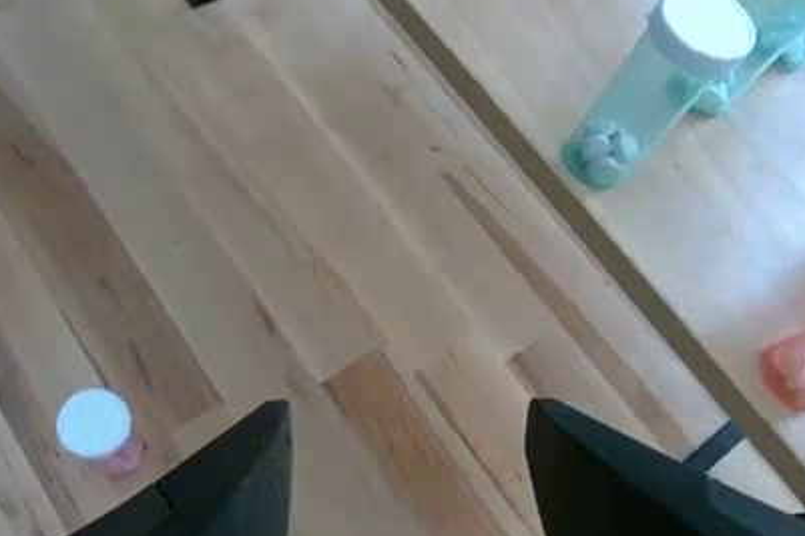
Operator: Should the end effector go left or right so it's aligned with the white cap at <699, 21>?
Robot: right
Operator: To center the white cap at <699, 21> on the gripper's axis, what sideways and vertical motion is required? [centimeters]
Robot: right 7.5 cm, then up 6.8 cm
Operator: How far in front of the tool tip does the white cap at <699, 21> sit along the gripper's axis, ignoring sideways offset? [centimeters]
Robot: 8.4 cm
